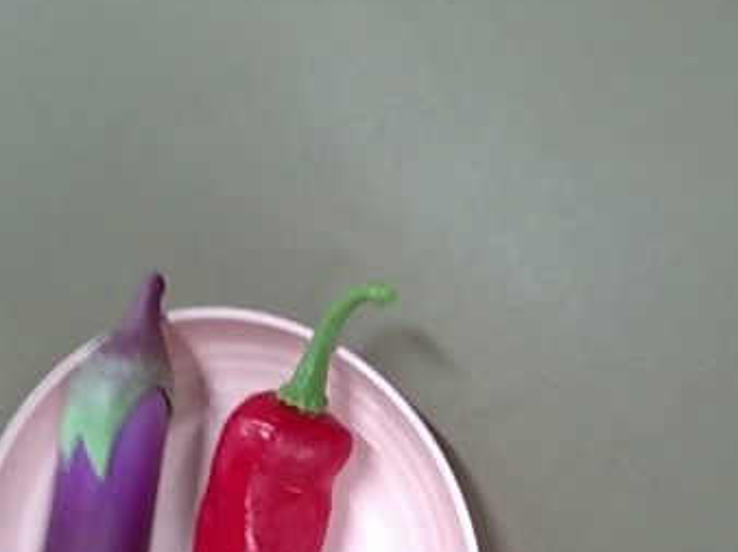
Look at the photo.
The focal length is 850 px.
<question>Would you say the spot at pixel (208, 550) lies more than 19 cm from where the camera is? Format: JSON</question>
<answer>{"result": true}</answer>
<question>Report the depth value at the purple eggplant at pixel (99, 548). In cm, please. Format: JSON</question>
<answer>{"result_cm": 26.5}</answer>
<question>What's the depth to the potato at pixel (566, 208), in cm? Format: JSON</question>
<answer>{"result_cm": null}</answer>
<question>What is the depth value of the spot at pixel (280, 533), in cm? Format: JSON</question>
<answer>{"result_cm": 26.3}</answer>
